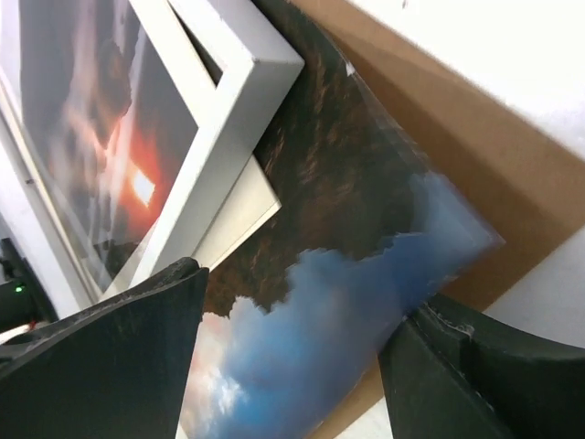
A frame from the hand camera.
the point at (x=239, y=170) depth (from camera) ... 17.8 cm.
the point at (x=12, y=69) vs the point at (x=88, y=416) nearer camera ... The point at (x=88, y=416).
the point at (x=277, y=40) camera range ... 14.1 cm.
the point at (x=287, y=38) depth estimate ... 14.6 cm.
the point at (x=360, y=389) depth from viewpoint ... 17.2 cm.
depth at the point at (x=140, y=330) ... 8.7 cm.
